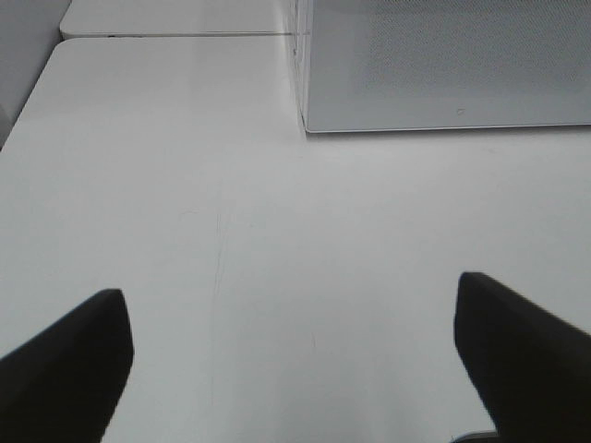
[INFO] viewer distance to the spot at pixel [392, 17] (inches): 16.7
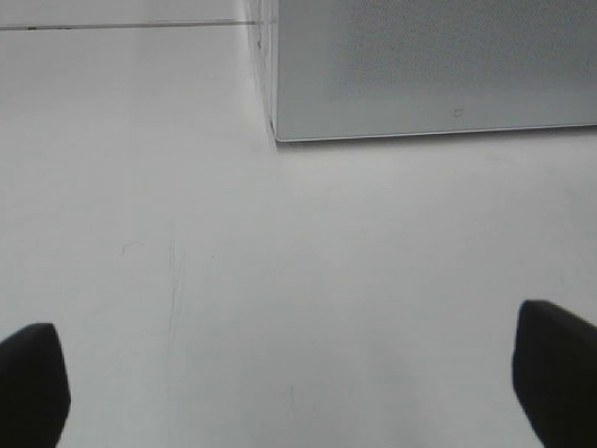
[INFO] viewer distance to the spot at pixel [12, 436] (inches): 3.9
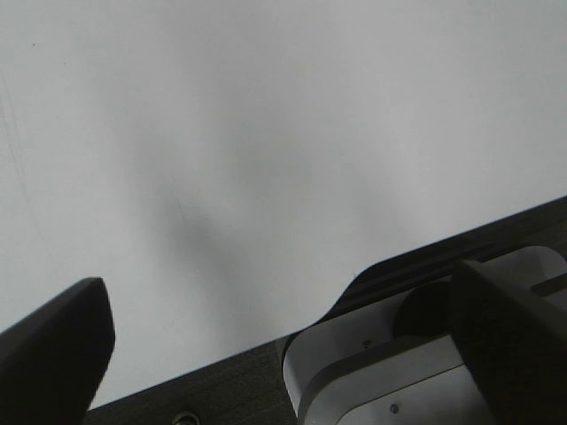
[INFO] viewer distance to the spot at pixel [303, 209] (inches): 11.7
